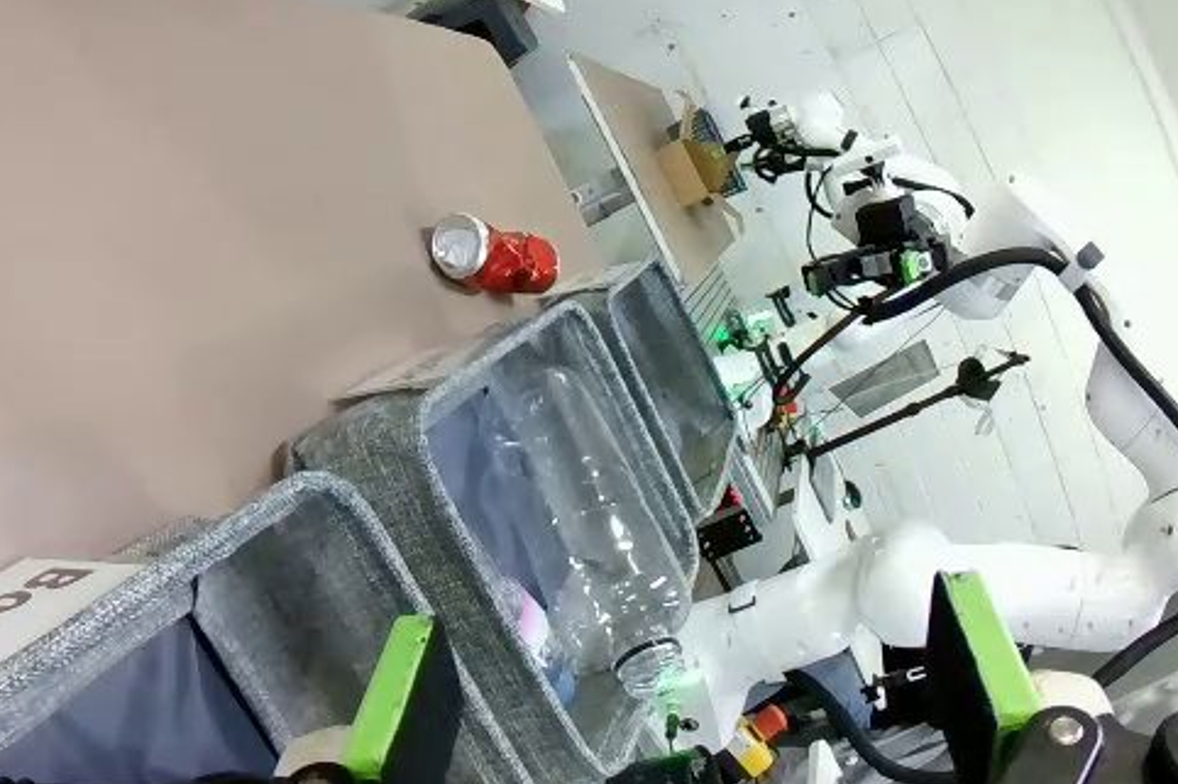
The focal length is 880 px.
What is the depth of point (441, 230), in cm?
67.1
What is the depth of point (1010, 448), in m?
3.25
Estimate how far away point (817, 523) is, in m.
2.40
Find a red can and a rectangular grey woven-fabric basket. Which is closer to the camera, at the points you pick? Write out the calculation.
Red can: pixel (482, 255), depth ≈ 66.2 cm
Rectangular grey woven-fabric basket: pixel (304, 582), depth ≈ 34.4 cm
Depths: 34.4 < 66.2
Answer: rectangular grey woven-fabric basket
